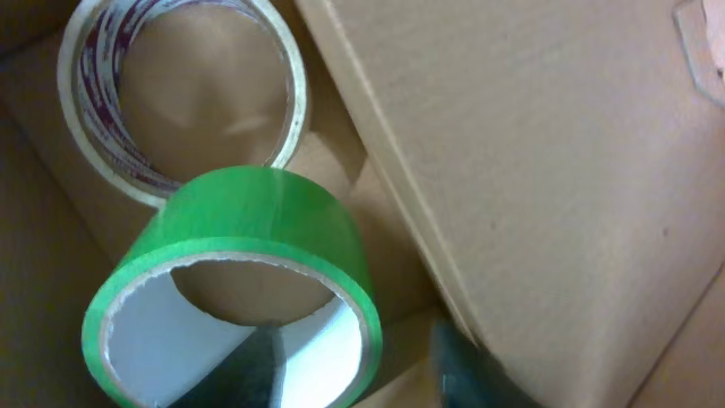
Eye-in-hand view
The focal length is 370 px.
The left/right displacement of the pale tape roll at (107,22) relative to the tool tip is 10 centimetres to the left.
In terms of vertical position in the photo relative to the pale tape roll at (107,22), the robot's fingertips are further down.
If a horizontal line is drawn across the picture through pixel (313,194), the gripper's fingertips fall below it.
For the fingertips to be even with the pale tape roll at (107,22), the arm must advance 8 centimetres.
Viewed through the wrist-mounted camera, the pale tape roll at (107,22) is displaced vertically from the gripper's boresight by 8 centimetres up.
